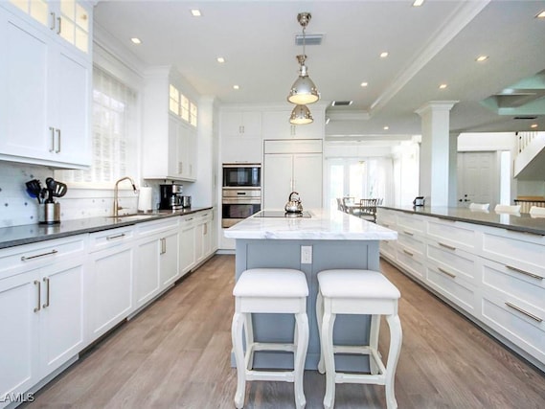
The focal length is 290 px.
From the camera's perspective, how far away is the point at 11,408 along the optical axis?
1471 millimetres

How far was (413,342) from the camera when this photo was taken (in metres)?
2.24

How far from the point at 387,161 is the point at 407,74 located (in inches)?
269

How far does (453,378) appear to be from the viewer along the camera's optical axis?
5.90 ft

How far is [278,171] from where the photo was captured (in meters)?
5.37

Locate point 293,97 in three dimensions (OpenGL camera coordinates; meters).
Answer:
(0.19, 0.96, -2.60)

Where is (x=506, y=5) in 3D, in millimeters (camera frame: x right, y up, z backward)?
(1745, 1487, -2163)

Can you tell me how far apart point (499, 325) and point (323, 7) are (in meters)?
2.94

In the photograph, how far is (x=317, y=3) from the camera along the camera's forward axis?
251cm

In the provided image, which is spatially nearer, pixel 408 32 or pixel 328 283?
pixel 328 283

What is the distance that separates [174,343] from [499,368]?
2.26 metres

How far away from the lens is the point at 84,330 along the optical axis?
1.97 metres

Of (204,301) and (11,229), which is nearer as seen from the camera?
(11,229)

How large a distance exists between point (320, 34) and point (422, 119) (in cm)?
307

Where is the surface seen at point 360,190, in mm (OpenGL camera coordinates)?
(3069, 498, -10122)

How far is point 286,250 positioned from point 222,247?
3.70 m

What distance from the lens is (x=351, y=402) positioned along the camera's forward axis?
5.23ft

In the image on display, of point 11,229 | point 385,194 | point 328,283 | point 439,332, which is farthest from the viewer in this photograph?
point 385,194

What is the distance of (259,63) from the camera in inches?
145

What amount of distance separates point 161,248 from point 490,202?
10.1m

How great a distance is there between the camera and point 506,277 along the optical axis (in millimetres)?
2120

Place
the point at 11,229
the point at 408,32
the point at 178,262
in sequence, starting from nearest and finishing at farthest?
the point at 11,229
the point at 408,32
the point at 178,262

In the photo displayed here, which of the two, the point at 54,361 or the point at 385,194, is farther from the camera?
the point at 385,194
